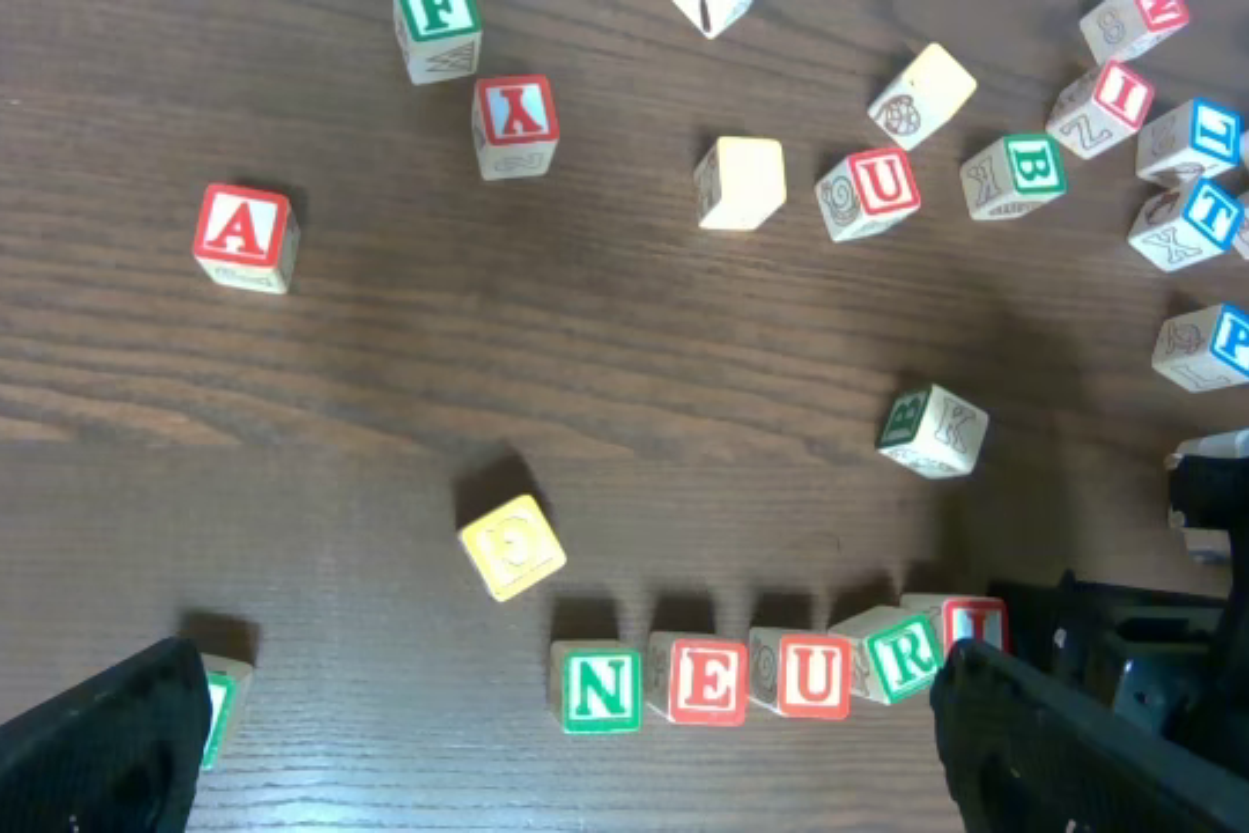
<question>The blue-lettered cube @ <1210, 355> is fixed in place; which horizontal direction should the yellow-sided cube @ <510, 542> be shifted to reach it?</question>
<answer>Right</answer>
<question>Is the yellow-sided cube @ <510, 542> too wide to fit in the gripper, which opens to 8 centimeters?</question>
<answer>No</answer>
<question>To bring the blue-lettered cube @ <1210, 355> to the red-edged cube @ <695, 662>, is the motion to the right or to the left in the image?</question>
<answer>Left</answer>
